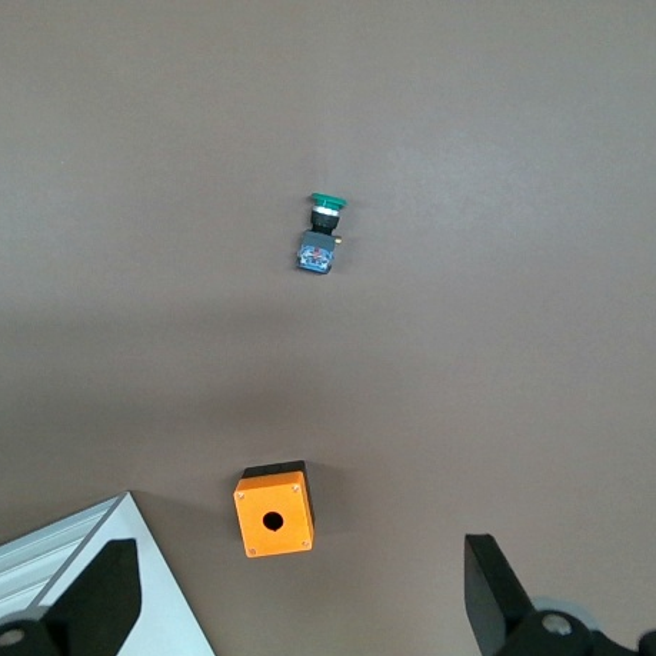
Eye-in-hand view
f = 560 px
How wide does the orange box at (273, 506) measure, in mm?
79 mm

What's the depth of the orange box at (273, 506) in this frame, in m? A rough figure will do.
0.59 m

